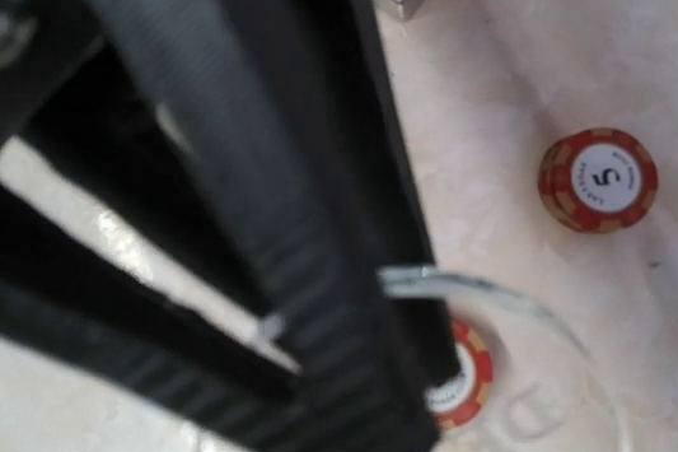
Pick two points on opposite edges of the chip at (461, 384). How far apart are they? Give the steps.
Real span ~ 3.6 cm
Edge pixels: (445, 429), (479, 335)
Span in the image = sqrt((479 - 445)**2 + (429 - 335)**2) = 100 px
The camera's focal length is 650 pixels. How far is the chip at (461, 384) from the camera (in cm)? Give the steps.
Distance from the camera = focal length * real span / span in the image = 650 * 3.6 / 100 = 23.4 cm
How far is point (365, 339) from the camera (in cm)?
6.2
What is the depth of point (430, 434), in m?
0.069
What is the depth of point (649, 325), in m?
0.233
